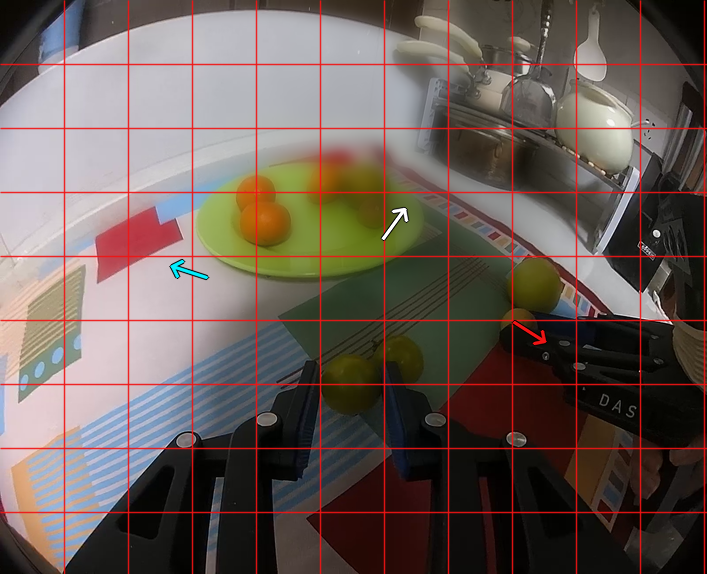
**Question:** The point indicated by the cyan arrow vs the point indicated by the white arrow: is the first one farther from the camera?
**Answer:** no

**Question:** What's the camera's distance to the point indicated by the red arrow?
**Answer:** 12.7 cm

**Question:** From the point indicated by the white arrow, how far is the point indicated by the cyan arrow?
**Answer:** 22.5 cm

